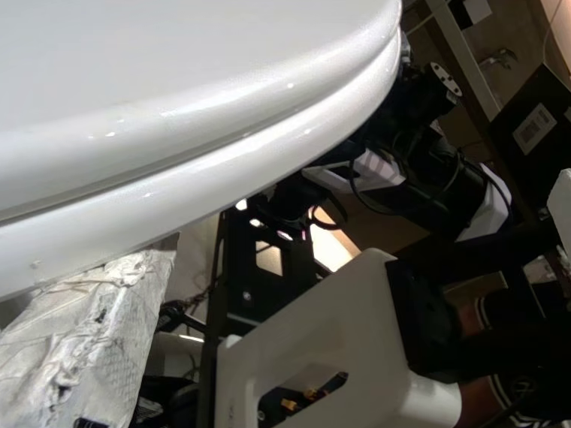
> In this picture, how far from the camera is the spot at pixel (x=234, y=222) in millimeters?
644 millimetres or so.
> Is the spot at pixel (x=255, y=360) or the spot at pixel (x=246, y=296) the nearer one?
The spot at pixel (x=255, y=360), it seems.
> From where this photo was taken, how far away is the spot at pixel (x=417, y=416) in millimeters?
It's 314 millimetres away.
